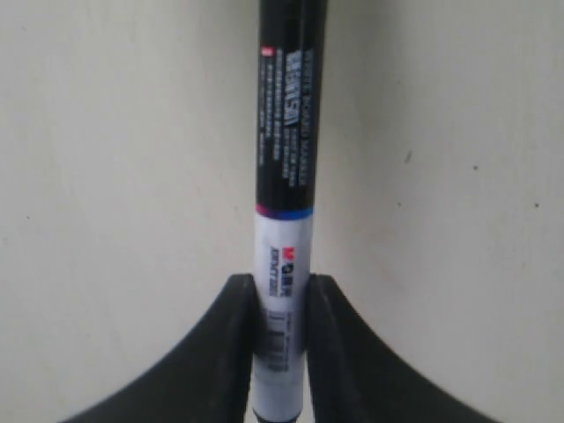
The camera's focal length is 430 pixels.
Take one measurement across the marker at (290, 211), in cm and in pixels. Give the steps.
Physical size ≈ 1.3 cm
Endpoints: (255, 210), (313, 212)
Size in the image = √((313 - 255)² + (212 - 210)²) = 58 px
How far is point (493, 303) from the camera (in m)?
0.151
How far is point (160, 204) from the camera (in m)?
0.191
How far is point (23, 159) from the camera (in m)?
0.212
